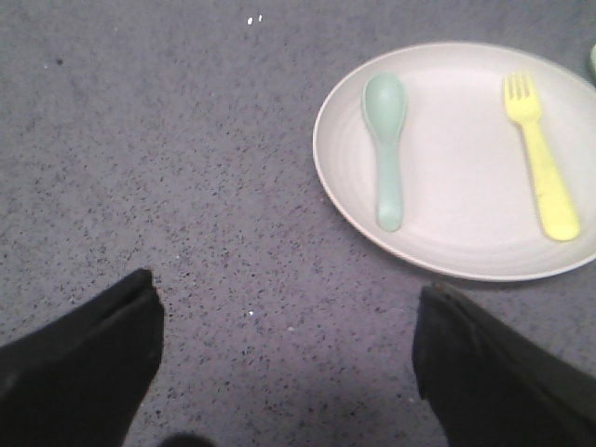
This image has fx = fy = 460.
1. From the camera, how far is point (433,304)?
101 mm
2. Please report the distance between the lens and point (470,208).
330 mm
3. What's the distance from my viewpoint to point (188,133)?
396 mm
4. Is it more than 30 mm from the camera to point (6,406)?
yes
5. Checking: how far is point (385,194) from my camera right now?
327 mm
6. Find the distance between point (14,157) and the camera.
397 mm
